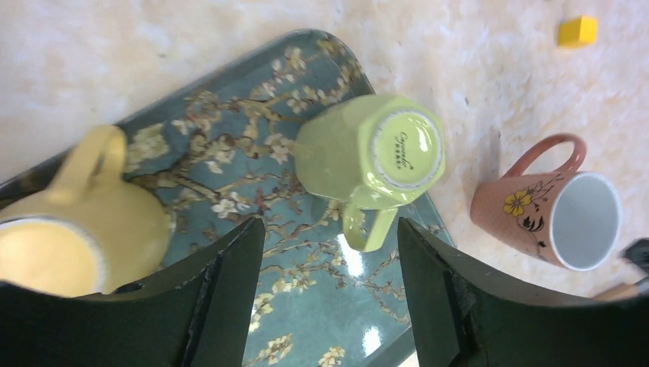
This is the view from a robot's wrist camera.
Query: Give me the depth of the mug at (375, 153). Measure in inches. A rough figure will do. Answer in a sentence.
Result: Measured from the camera, the mug at (375, 153) is 7 inches away.
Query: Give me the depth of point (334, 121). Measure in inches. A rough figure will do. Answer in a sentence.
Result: Measured from the camera, point (334, 121) is 8 inches away.
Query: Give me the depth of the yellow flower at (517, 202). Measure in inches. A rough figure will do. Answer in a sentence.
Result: Measured from the camera, the yellow flower at (517, 202) is 11 inches away.
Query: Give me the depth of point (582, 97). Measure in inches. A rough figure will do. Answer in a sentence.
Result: Measured from the camera, point (582, 97) is 16 inches away.
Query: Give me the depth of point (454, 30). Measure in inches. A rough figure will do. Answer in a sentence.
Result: Measured from the camera, point (454, 30) is 13 inches away.
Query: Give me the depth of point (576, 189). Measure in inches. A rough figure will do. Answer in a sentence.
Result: Measured from the camera, point (576, 189) is 11 inches away.
